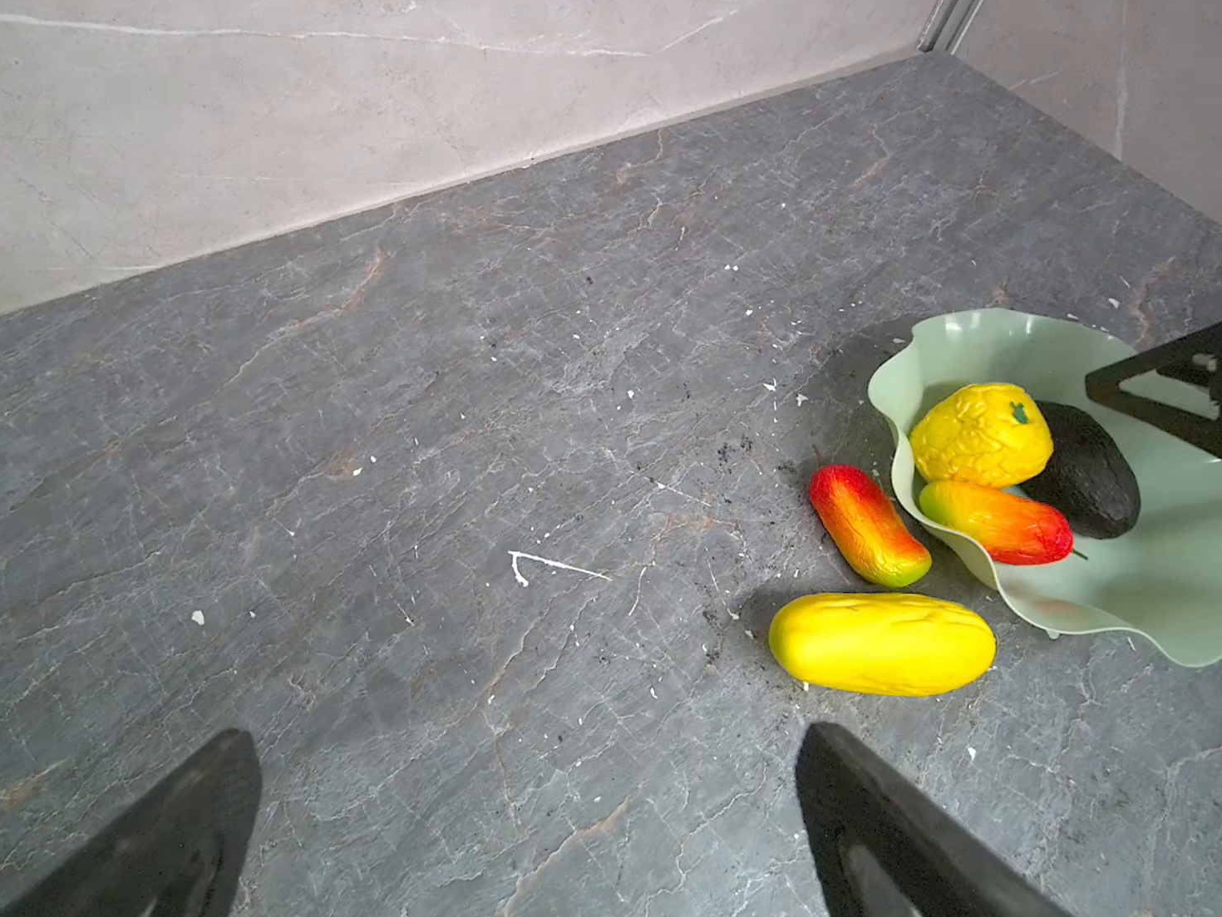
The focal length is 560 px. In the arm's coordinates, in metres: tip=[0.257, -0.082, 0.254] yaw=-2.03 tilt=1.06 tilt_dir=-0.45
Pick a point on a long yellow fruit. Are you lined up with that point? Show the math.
Long yellow fruit: at (882, 644)
Where the gripper would land if it went straight down: (534, 824)
Gap right in the picture: about 0.187 m
Gap up in the picture: about 0.073 m
Picture right, in the arm's axes = (cos(yaw), sin(yaw)) = (cos(-2.03), sin(-2.03)) = (-0.443, -0.896)
Picture up, in the arm's axes = (-sin(yaw), cos(yaw)) = (0.896, -0.443)
Move = gap right * picture right + gap up * picture up = 0.187 * (-0.443, -0.896) + 0.073 * (0.896, -0.443) = (-0.017, -0.200) m
New position = tip + move = (0.257, -0.082) + (-0.017, -0.200) = (0.240, -0.282) m
Distance to move = sqrt((-0.017)^2 + (-0.200)^2) = 0.201 m
Lined up (within 0.02 m)? 0.201 >= 0.02, so no
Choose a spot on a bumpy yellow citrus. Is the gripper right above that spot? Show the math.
Bumpy yellow citrus: at (982, 440)
Where the gripper would land if it went straight down: (534, 824)
Gap right in the picture: about 0.284 m
Gap up in the picture: about 0.186 m
Picture right, in the arm's axes = (cos(yaw), sin(yaw)) = (cos(-2.03), sin(-2.03)) = (-0.443, -0.896)
Picture up, in the arm's axes = (-sin(yaw), cos(yaw)) = (0.896, -0.443)
Move = gap right * picture right + gap up * picture up = 0.284 * (-0.443, -0.896) + 0.186 * (0.896, -0.443) = (0.041, -0.337) m
New position = tip + move = (0.257, -0.082) + (0.041, -0.337) = (0.298, -0.419) m
Distance to move = sqrt(0.041^2 + (-0.337)^2) = 0.339 m
Lined up (within 0.02 m)? 0.339 >= 0.02, so no
